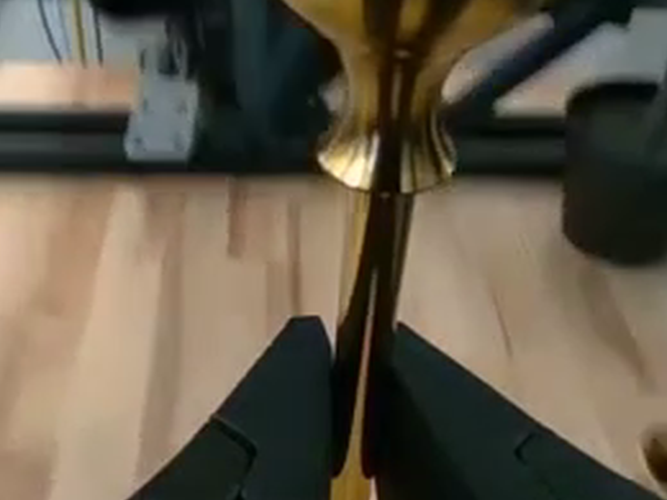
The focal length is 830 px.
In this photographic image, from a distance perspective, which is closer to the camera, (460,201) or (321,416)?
(321,416)

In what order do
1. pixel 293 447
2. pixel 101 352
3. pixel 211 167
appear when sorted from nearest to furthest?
pixel 293 447
pixel 101 352
pixel 211 167

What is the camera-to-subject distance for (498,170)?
2.406 ft

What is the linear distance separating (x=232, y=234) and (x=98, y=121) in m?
0.20

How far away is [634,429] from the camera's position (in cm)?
53.9

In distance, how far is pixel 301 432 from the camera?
74mm

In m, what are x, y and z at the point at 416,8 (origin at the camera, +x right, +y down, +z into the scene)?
(0.008, -0.023, 0.077)

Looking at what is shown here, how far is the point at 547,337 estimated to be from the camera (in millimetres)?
597

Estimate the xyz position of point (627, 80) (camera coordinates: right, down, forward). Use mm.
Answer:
(236, -138, 683)

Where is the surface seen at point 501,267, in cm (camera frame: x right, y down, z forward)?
(12.8, 1.3, 65.0)

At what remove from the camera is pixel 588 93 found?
26.32 inches

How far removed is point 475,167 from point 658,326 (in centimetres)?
20.4

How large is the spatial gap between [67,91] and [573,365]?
528mm

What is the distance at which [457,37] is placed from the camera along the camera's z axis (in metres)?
0.08

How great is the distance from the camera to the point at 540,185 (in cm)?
73.8

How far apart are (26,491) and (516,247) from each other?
40.3 cm

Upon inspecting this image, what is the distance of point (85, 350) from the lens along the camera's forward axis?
1.798ft

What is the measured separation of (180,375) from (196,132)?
255 mm

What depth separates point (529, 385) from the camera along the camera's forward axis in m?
0.56

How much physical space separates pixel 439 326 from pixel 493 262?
0.287 ft

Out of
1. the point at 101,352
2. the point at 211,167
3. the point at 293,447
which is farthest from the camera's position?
the point at 211,167

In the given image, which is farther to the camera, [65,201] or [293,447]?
[65,201]

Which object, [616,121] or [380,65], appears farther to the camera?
[616,121]
